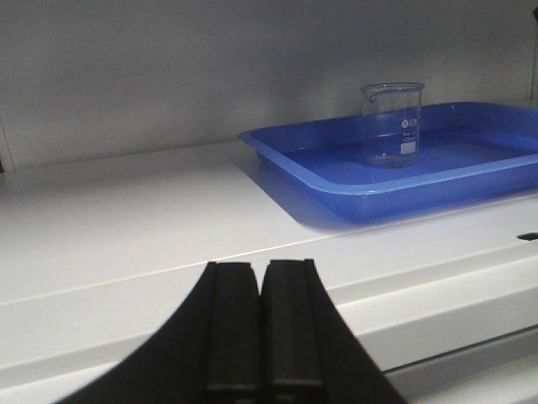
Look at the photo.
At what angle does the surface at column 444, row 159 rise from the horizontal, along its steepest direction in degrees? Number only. 1
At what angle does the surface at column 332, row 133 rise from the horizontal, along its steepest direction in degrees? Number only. 66
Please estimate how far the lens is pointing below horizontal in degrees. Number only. 20
